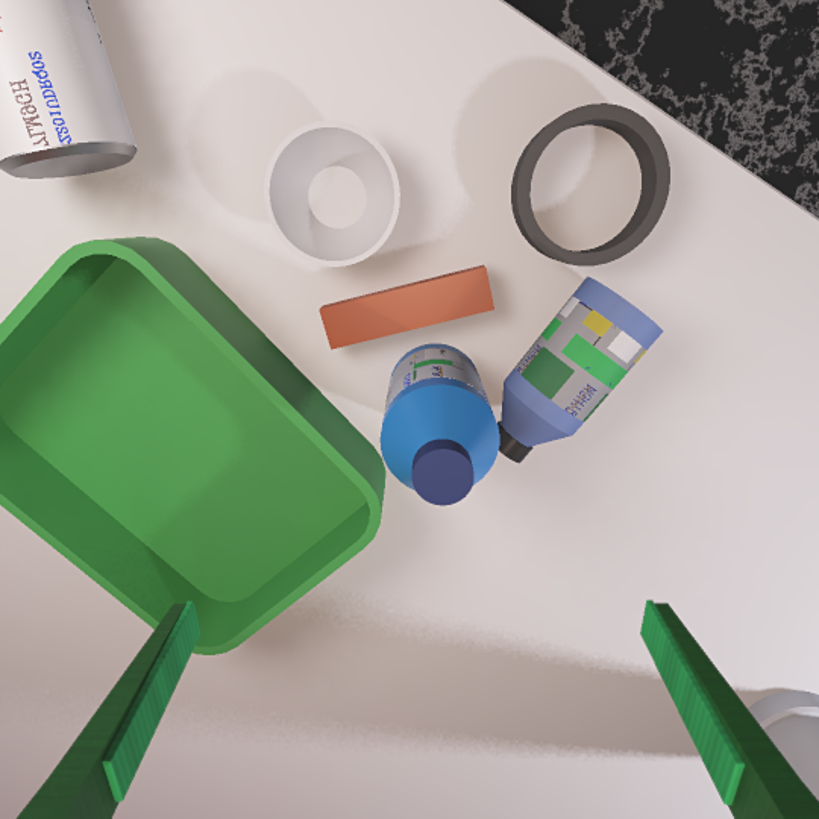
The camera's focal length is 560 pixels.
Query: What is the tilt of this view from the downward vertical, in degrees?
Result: 19°
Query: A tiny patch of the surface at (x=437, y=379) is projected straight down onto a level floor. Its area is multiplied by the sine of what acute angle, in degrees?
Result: 2°
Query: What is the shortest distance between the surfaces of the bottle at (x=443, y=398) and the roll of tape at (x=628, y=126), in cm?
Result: 8.4 cm
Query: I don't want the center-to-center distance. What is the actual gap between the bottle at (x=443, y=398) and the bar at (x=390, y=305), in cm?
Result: 1.6 cm
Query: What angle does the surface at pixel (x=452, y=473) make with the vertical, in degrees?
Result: 90°
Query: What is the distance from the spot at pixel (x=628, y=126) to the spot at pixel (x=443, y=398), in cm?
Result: 19.8 cm
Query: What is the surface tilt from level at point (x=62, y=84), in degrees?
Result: 42°
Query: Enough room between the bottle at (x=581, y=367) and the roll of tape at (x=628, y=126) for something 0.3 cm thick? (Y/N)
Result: Y
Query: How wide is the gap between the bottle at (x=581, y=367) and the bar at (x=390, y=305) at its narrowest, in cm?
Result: 3.4 cm
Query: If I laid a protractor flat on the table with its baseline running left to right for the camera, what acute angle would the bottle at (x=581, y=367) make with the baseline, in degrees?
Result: 55°
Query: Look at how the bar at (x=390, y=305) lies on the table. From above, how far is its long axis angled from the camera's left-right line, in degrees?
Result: 14°
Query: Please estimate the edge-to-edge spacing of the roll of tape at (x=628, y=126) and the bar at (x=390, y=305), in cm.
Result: 3.2 cm
